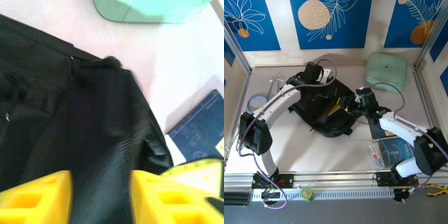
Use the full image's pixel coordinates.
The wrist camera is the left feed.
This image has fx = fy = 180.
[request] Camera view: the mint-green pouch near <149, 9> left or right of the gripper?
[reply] Right
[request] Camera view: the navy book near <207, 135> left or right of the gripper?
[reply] Right
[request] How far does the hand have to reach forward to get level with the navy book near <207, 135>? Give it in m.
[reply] 0.249 meters
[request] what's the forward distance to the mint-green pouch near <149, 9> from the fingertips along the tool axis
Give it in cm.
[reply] 33.1 centimeters
